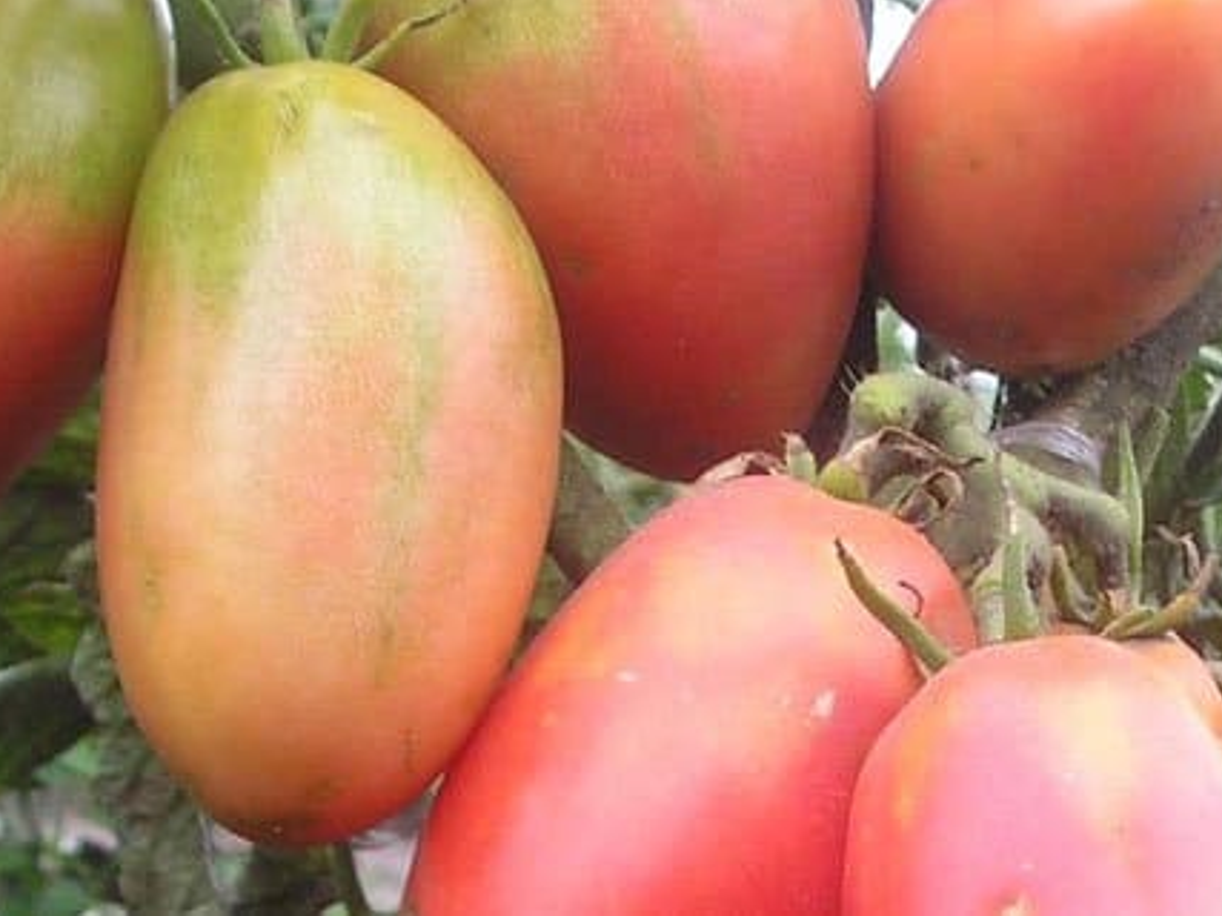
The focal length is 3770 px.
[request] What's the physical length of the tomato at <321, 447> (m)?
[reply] About 0.099m, I think.
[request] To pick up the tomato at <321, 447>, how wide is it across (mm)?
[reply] It's about 59mm across.
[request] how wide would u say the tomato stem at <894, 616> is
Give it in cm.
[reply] That'd be about 0.3cm.
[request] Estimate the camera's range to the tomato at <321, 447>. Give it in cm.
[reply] Estimated at 47.7cm.
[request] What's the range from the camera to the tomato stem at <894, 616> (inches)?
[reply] Around 18.9in.
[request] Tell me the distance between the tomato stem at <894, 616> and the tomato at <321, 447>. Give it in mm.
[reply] That's roughly 76mm.
